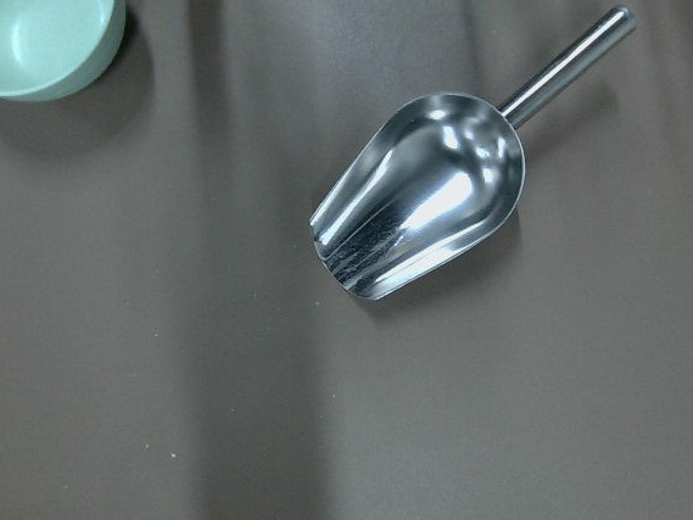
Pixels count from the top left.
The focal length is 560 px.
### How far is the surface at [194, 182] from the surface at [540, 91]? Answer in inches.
9.3 in.

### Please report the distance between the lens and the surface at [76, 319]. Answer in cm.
39.9 cm.

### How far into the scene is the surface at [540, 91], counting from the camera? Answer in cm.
33.5 cm.

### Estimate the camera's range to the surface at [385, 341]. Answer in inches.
14.9 in.

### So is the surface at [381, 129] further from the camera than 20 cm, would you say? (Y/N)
Y.

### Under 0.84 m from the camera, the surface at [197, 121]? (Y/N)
Y.

